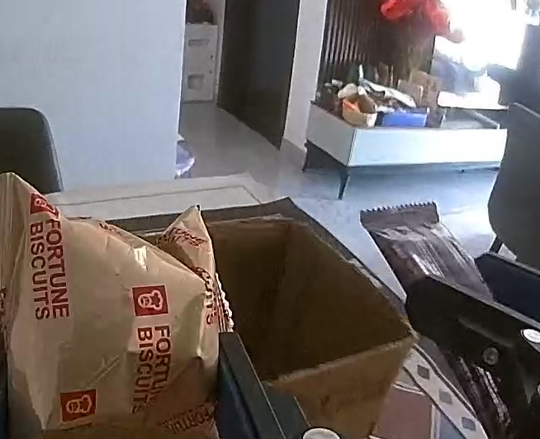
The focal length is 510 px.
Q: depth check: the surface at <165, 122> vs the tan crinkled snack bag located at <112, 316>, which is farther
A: the surface at <165, 122>
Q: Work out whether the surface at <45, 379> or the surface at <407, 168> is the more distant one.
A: the surface at <407, 168>
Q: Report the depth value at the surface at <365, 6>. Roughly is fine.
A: 2.59 metres
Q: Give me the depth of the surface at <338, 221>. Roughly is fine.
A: 2.39 metres
